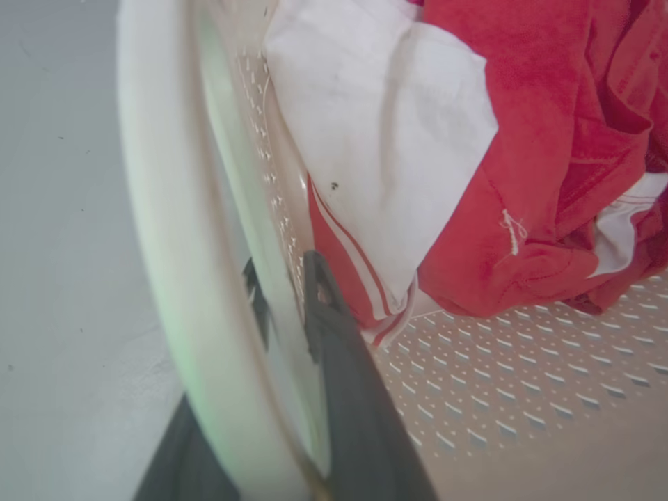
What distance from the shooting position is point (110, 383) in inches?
8.98

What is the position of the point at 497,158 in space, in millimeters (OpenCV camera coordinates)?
(78, -44, 171)

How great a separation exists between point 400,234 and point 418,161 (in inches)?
1.55

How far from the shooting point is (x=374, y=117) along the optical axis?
17.7 centimetres

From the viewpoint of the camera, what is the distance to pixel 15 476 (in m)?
0.23

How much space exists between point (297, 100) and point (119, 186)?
13.3 cm

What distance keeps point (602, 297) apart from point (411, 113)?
158 mm

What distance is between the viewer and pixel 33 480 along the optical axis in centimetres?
23.4

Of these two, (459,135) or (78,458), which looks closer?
(459,135)

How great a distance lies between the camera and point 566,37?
0.548 ft

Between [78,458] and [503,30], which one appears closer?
[503,30]

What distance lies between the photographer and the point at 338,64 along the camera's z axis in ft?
0.56

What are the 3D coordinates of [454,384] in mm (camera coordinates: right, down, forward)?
(66, 73, 197)

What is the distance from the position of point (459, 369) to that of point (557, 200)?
0.11 metres

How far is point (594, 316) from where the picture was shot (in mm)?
217

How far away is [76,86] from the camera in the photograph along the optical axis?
19.7 cm

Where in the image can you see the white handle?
[165, 208]
